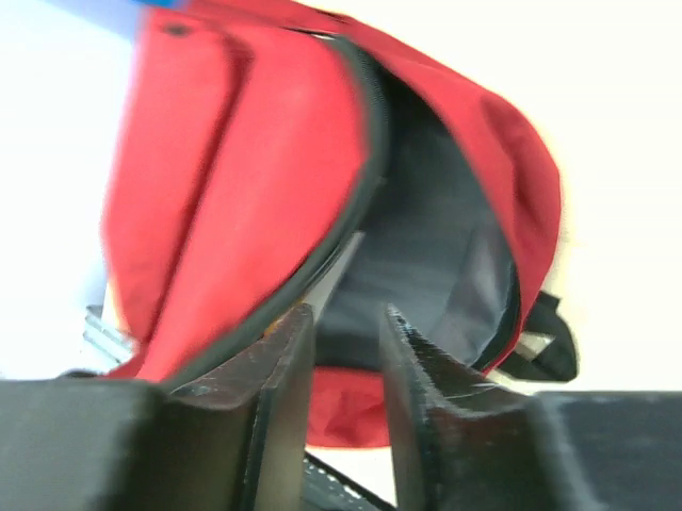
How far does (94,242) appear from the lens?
697mm

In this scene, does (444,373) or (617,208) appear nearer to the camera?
(444,373)

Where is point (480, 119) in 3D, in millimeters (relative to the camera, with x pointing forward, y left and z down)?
(207, -65, -71)

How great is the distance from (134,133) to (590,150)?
306 millimetres

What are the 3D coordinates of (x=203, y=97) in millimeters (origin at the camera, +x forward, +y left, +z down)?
(266, 94, -105)

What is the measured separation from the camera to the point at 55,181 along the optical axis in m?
0.637

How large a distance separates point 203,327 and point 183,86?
0.555ft

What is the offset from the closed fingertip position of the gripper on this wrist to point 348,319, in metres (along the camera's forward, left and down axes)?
(0.160, -0.001, 0.025)

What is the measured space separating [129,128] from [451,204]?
0.751 feet

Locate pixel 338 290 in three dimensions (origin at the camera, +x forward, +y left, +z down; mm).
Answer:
(314, 8, 21)

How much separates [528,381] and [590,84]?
20.0cm

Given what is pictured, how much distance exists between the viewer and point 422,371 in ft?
0.277

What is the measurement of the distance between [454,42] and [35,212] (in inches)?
25.17

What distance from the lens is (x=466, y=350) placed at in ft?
0.898

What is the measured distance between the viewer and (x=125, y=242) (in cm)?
30.6

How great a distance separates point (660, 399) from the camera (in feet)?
0.108

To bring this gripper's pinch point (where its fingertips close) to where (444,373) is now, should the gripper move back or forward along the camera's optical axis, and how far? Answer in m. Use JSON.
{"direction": "back", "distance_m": 0.066}

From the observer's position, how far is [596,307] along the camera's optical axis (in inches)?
10.23

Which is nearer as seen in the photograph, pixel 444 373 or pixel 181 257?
pixel 444 373

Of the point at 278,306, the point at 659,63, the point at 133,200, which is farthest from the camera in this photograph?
the point at 133,200

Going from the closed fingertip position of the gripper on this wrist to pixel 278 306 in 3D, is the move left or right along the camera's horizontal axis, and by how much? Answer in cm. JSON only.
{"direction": "left", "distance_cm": 3.1}

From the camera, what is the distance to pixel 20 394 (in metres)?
0.033

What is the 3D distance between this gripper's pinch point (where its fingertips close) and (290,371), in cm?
6.2

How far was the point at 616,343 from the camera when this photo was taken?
25.2 centimetres

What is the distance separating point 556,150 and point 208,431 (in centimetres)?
29.6

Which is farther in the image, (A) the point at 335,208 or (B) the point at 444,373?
(A) the point at 335,208

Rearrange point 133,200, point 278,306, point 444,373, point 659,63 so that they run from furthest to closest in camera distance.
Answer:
point 133,200 → point 659,63 → point 278,306 → point 444,373
